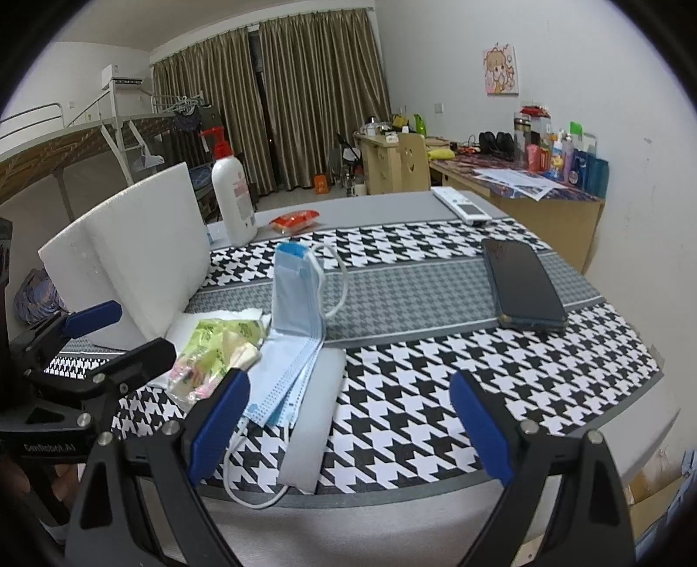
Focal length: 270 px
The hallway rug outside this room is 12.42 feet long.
### dist the point seen at column 214, row 349 to the point at column 490, row 399? Measure in meters. Leave out the unit.
0.185

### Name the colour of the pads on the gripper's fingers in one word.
Blue

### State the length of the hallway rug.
12.42 feet

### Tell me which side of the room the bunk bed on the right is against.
The raised bed frame is on the left side of the photo, not the right.

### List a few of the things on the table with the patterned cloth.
Face mask, phone, pump bottle, red packet

